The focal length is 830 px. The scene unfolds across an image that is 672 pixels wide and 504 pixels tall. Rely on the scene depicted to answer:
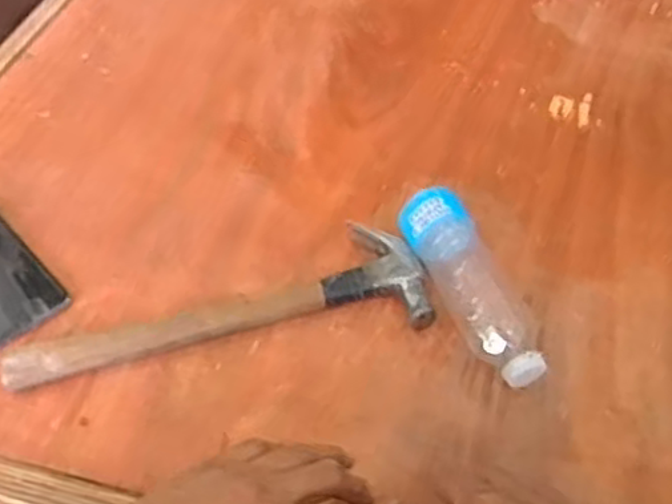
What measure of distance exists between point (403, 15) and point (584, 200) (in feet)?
1.049

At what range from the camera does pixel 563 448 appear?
59.7 centimetres

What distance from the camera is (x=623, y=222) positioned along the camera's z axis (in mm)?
712

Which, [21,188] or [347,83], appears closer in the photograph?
[21,188]

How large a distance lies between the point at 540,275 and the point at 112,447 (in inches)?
14.08

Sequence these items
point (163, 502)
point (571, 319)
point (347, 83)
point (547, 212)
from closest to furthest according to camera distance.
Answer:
point (163, 502) < point (571, 319) < point (547, 212) < point (347, 83)

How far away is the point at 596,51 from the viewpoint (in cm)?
87.4

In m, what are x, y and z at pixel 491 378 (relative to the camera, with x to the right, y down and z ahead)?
(0.122, 0.098, 0.633)

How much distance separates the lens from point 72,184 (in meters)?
0.777

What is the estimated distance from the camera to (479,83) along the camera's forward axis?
0.851 metres

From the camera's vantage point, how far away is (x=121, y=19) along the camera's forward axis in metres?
0.919

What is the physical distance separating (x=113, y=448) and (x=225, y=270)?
172 millimetres

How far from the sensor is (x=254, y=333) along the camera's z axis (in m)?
0.670

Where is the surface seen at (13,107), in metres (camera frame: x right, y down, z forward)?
(-0.290, -0.133, 0.838)

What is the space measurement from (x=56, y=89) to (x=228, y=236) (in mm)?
249

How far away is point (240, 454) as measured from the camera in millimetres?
530

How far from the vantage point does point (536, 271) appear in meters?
0.696

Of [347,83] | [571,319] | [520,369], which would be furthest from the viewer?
[347,83]

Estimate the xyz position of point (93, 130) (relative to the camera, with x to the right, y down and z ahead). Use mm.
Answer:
(-216, -110, 818)

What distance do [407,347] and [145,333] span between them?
0.198 metres

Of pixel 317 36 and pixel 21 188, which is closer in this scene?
pixel 21 188

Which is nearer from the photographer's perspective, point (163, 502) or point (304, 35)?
point (163, 502)

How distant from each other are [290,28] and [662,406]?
54.9cm
